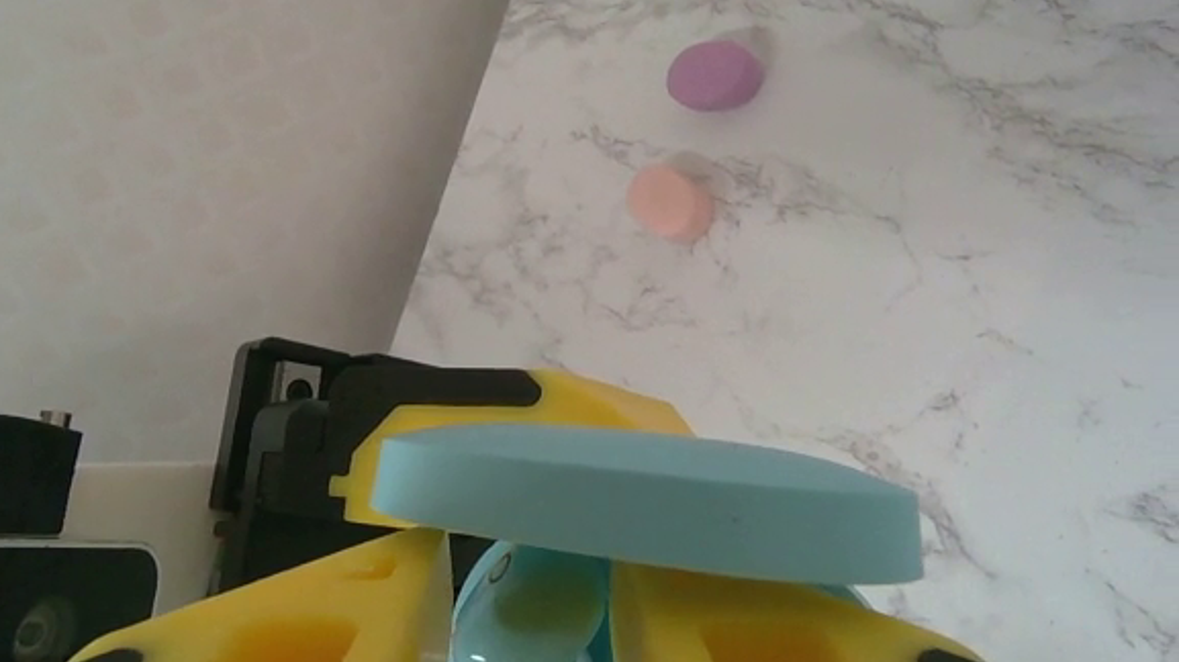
<question>Would a finger opening of 2 inches be wide enough for the magenta-pink plastic nub at pixel column 714, row 76?</question>
<answer>No.</answer>
<question>Which way in the image, up or down, should the robot move the peach plastic nub at pixel column 671, row 201 to put it at the magenta-pink plastic nub at pixel column 714, row 76?</question>
<answer>Up.</answer>
